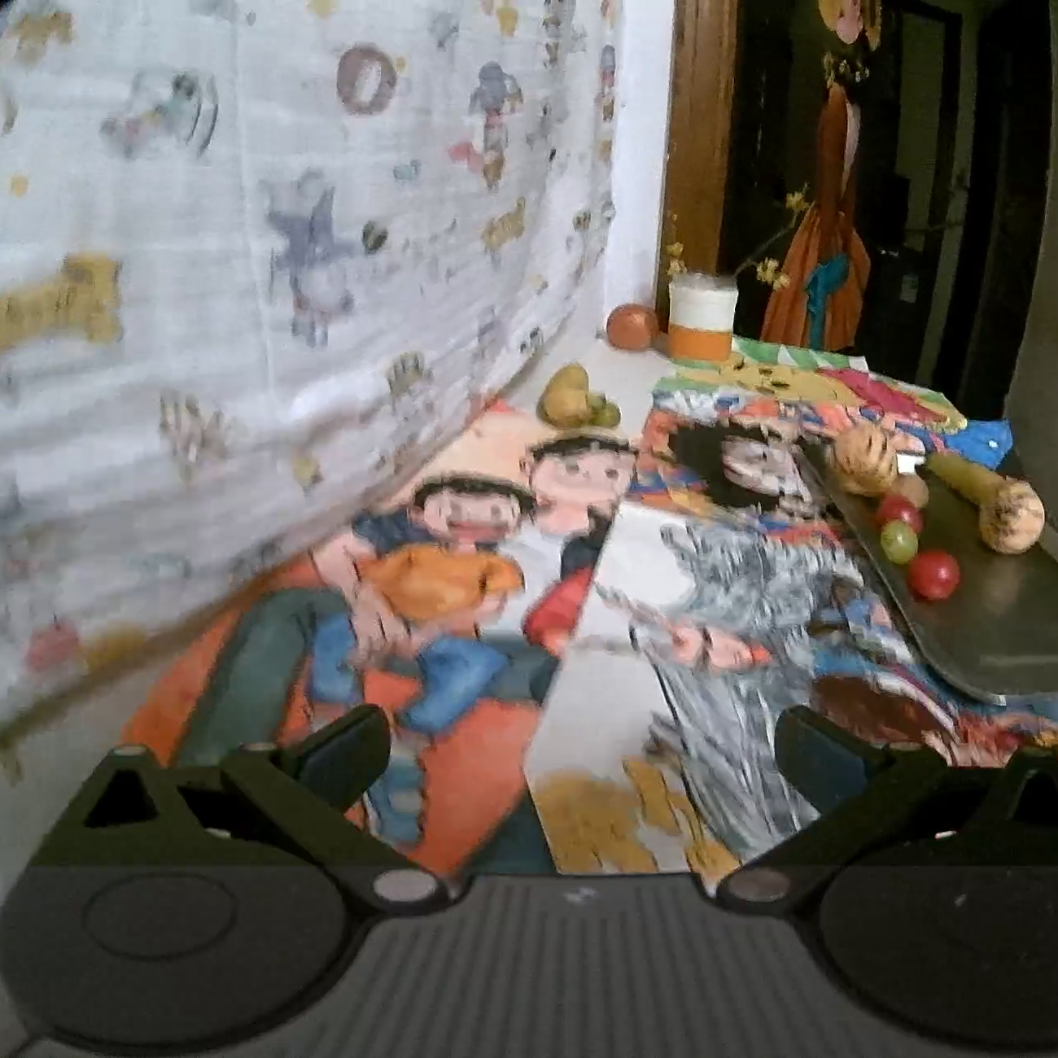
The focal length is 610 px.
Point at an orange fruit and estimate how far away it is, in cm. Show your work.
Location: (631, 328)
Edges: (605, 327), (657, 327)
Span in pixels = 657 - 605 = 52 px
True span ≈ 6.4 cm
Distance from the camera = focal length · true span / span in pixels = 610 · 6.4 / 52 = 75.1 cm
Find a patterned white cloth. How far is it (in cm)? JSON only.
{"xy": [251, 286], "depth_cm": 18.2}
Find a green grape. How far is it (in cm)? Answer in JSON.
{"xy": [898, 539], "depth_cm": 33.4}
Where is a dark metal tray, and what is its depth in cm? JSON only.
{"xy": [1041, 619], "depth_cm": 29.8}
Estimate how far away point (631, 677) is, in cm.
24.6
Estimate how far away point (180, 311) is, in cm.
15.6
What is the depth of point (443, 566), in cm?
30.4
